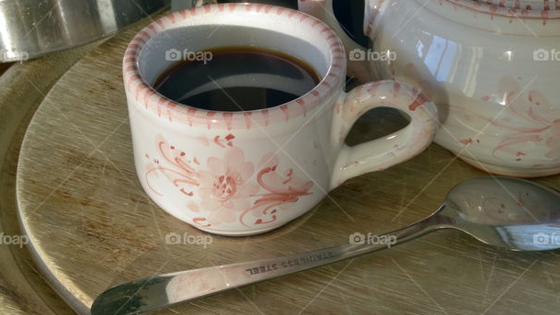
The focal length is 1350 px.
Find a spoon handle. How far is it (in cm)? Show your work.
Position in the image: (240, 273)
Opposite edges: (91, 309), (447, 223)
Apparent size = √((447 − 91)² + (309 − 223)²) = 366 px
Actual size ≈ 9.7 cm
Distance = focal length × actual size ÷ apparent size = 1350 × 9.7 ÷ 366 = 35.8 cm
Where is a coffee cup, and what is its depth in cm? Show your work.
Position in the image: (257, 139)
Opposite edges: (128, 111), (434, 130)
Apparent size = √((434 − 128)² + (130 − 111)²) = 307 px
Actual size ≈ 8.3 cm
Distance = focal length × actual size ÷ apparent size = 1350 × 8.3 ÷ 307 = 36.5 cm
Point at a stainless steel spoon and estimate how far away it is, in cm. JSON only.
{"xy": [462, 209], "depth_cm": 38.2}
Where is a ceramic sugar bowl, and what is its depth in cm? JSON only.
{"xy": [534, 23], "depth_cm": 35.8}
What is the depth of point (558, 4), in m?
0.358
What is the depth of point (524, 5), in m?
0.359
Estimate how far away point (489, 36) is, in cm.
36.6
